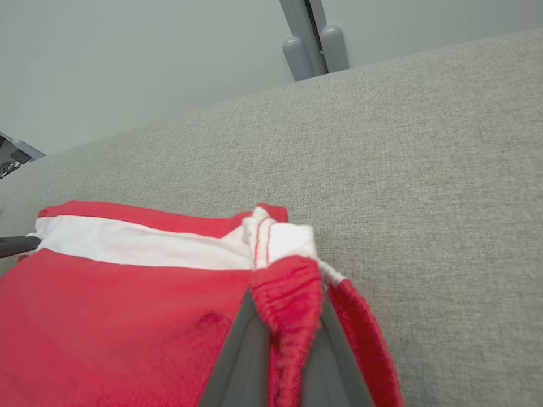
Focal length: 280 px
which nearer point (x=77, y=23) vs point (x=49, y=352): Point (x=49, y=352)
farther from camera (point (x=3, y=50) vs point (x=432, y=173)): Point (x=3, y=50)
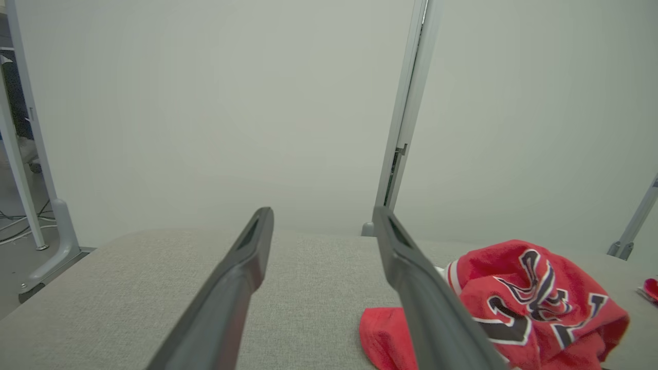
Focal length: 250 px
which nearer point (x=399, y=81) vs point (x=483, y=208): Point (x=399, y=81)
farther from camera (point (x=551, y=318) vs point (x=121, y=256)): Point (x=121, y=256)
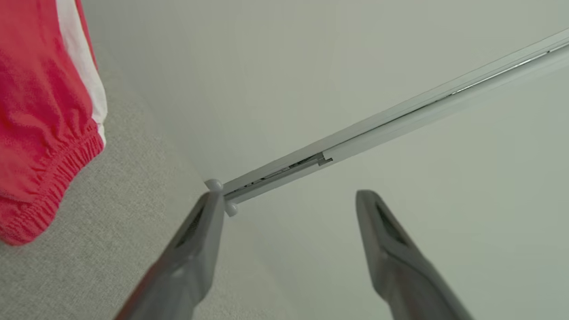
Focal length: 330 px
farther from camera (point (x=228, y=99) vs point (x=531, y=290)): Point (x=531, y=290)
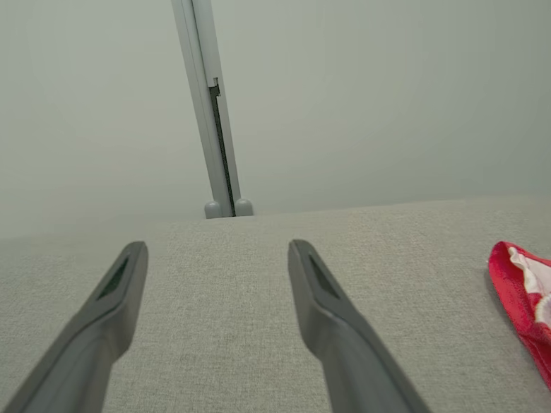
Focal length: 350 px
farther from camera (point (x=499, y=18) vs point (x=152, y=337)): Point (x=499, y=18)
